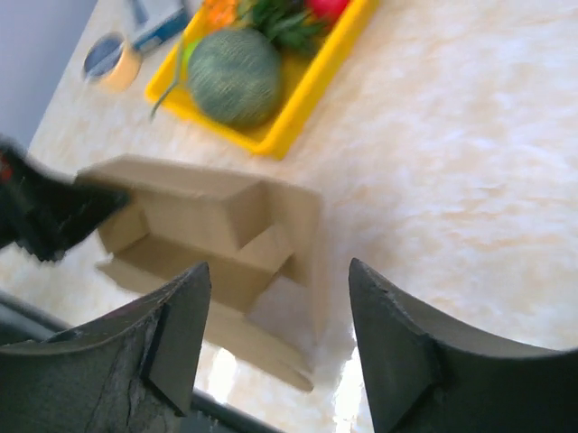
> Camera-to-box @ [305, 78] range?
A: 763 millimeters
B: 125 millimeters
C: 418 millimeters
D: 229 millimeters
C
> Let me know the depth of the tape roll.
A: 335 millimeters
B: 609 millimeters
B
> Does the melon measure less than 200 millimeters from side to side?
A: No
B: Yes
B
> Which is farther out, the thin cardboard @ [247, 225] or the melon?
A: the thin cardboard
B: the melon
B
